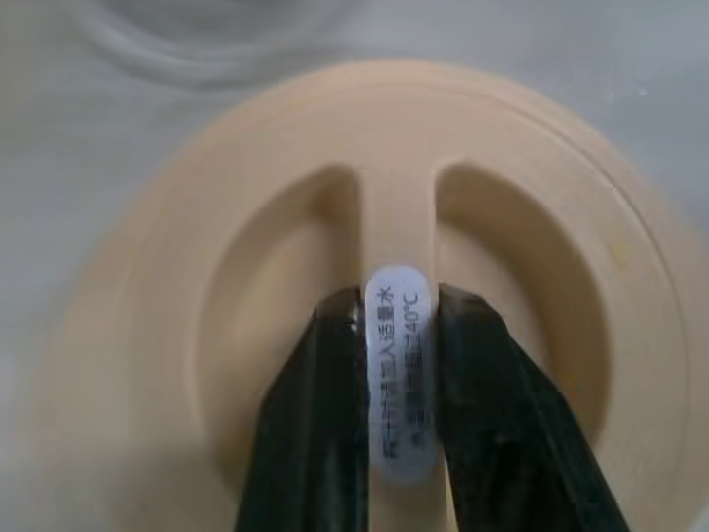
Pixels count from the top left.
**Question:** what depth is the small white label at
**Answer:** 8 centimeters

